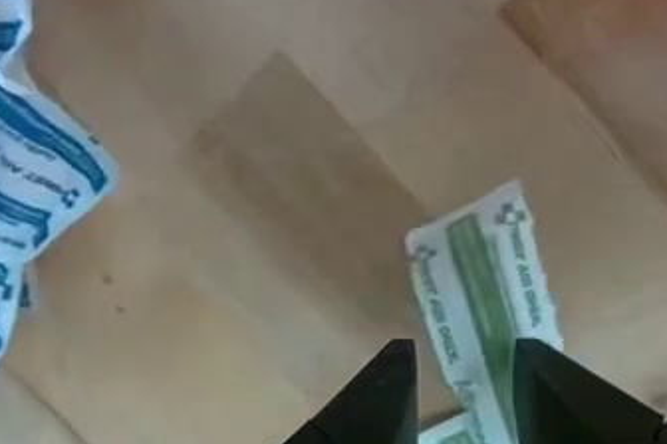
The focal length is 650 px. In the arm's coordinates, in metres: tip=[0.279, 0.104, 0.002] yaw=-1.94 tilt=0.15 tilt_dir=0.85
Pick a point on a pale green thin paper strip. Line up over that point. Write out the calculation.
Pale green thin paper strip: pixel (485, 298)
Where the gripper would land: (483, 349)
Gap right in the image ~ 0.000 m
Gap up in the image ~ 0.010 m
Image right, in the arm's axes = (cos(yaw), sin(yaw)) = (cos(-1.94), sin(-1.94)) = (-0.361, -0.933)
Image up, in the arm's axes = (-sin(yaw), cos(yaw)) = (0.933, -0.361)
Move = gap right * image right + gap up * image up = 0.000 * (-0.361, -0.933) + 0.010 * (0.933, -0.361) = (0.009, -0.004) m
New position = tip + move = (0.279, 0.104) + (0.009, -0.004) = (0.288, 0.100) m
Distance to move = sqrt(0.009**2 + (-0.004)**2) = 0.010 m
Lined up before the move (within 0.02 m)? 0.010 < 0.02, so yes
